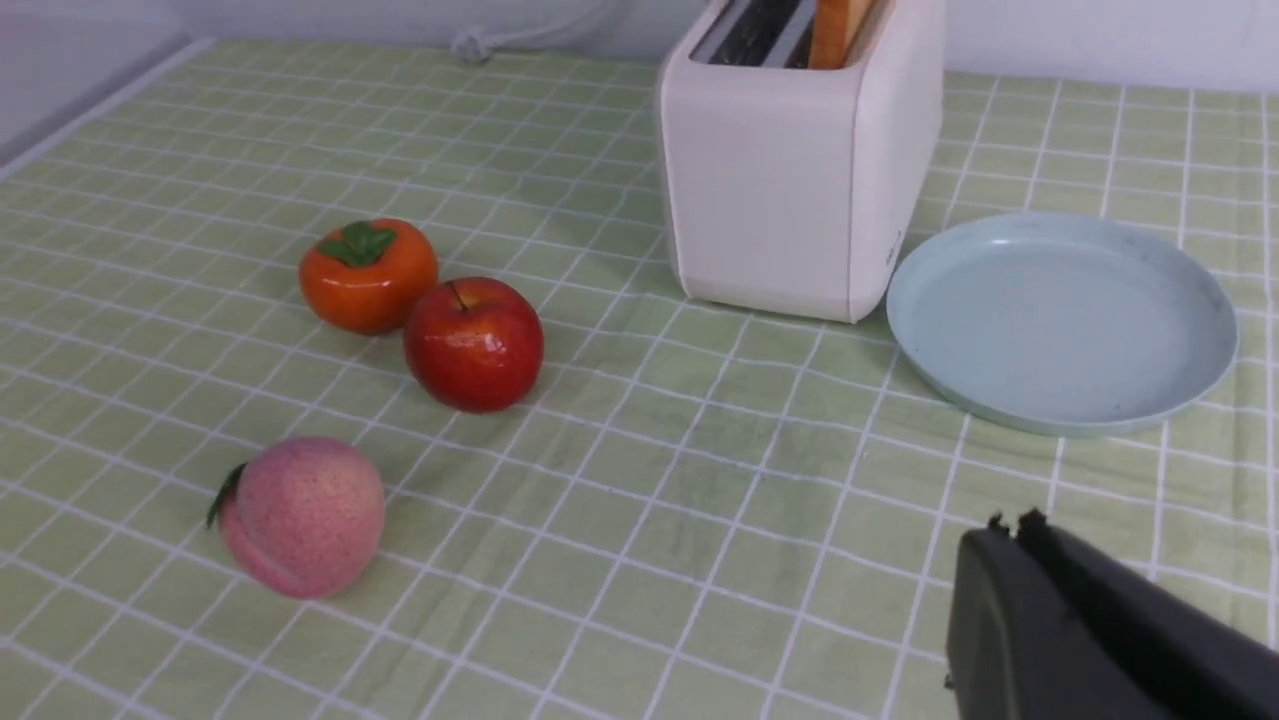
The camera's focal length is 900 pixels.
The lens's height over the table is 39 centimeters.
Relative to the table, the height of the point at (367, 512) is 5 centimeters.
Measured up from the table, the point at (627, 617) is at 0 centimeters.
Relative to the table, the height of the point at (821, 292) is 4 centimeters.
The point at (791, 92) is 17 centimeters above the table.
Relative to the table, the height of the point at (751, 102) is 16 centimeters.
